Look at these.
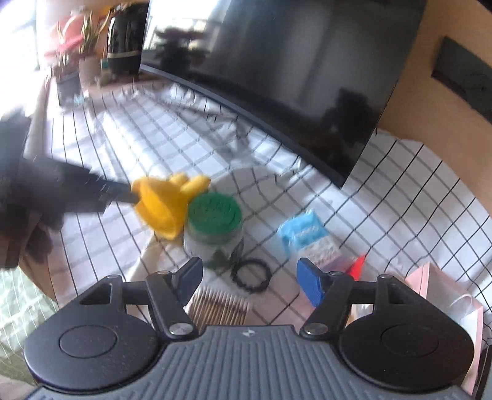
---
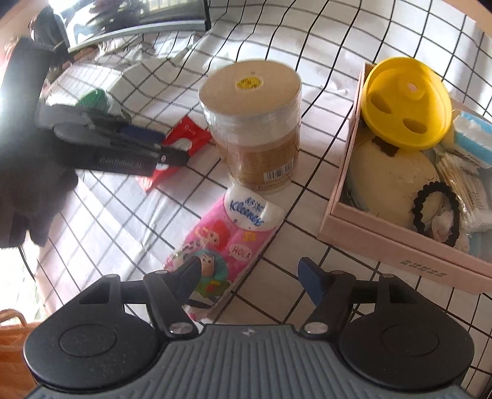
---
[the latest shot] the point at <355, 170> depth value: 16.1 cm.
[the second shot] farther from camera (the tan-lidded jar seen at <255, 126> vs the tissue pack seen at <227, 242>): The tissue pack.
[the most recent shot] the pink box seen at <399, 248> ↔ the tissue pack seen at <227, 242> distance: 12.1 cm.
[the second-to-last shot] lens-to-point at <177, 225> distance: 26.5 cm.
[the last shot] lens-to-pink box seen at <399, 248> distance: 12.3 cm.
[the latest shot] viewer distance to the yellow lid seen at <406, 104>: 15.6 cm.
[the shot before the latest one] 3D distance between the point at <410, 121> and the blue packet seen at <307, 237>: 27.8 cm.
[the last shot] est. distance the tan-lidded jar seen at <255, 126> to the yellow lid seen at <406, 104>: 14.4 cm.
